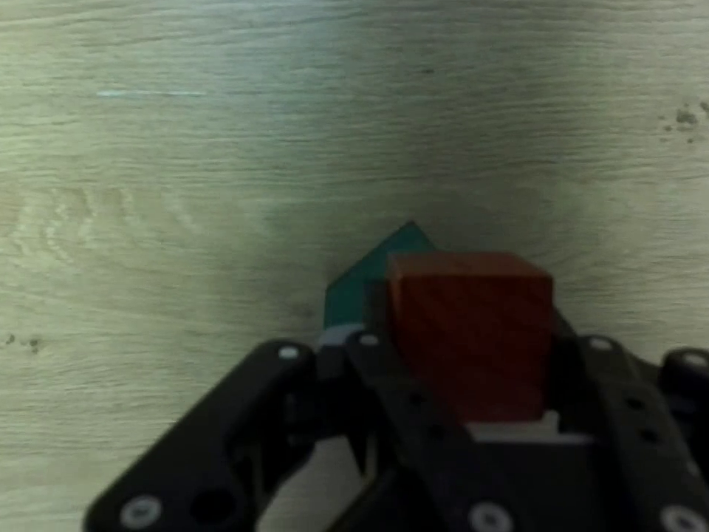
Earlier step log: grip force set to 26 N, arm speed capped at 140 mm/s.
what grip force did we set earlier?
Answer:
26 N
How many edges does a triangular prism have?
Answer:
9 edges
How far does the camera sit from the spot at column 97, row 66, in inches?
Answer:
8.2 in
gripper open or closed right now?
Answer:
It looks partly open, with its jaws apart around a block.
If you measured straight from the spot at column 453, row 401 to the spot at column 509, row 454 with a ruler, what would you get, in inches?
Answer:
1.9 in
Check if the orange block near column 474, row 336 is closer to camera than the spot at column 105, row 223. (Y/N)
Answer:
Y
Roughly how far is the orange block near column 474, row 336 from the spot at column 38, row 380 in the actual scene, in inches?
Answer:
8.1 in
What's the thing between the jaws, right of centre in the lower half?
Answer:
It's a reddish block.
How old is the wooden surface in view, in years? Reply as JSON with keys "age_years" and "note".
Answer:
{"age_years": null, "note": "can't tell from a photo"}
